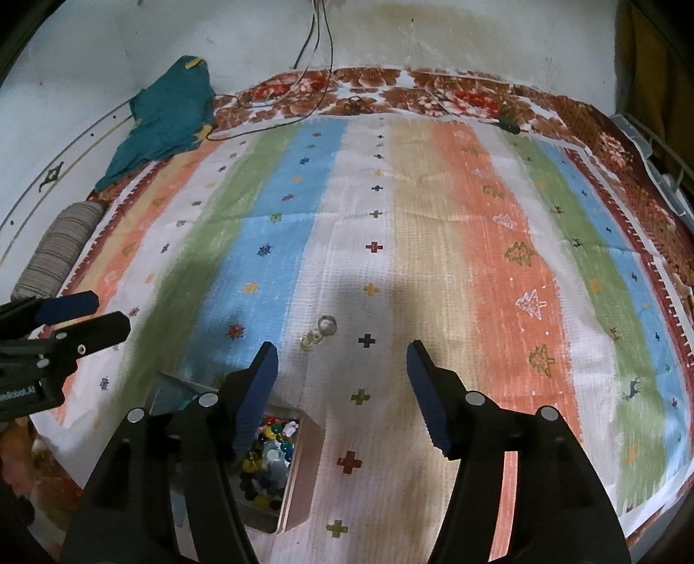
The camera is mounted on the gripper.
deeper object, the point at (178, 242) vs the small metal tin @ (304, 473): point at (178, 242)
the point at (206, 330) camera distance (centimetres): 27.0
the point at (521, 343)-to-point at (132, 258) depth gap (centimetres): 13.5
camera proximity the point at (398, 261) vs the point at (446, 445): point at (446, 445)
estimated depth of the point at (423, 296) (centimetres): 27.2
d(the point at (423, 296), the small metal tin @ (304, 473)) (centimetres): 20.3
